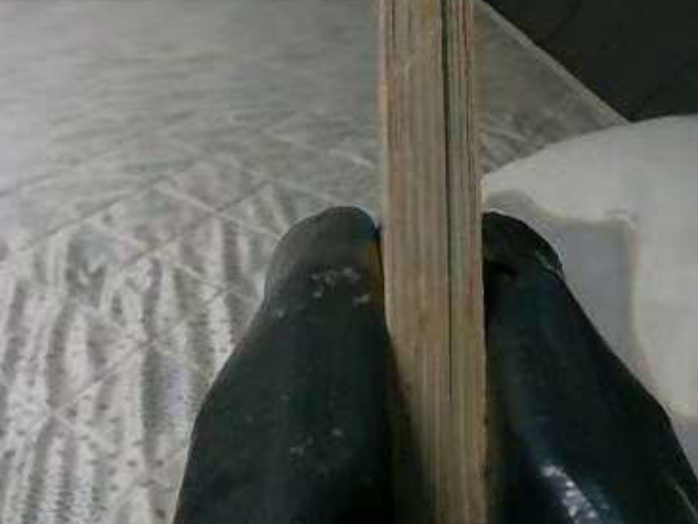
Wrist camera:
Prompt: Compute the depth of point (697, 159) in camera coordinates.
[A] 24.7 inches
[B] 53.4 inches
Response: A

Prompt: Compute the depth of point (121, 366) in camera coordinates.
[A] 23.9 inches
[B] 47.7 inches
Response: A

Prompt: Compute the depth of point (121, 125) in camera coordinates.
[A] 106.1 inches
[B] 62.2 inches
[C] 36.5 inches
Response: C

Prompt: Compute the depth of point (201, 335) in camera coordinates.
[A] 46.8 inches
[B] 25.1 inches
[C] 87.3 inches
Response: B

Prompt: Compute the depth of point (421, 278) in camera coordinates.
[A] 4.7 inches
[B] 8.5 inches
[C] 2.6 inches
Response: C

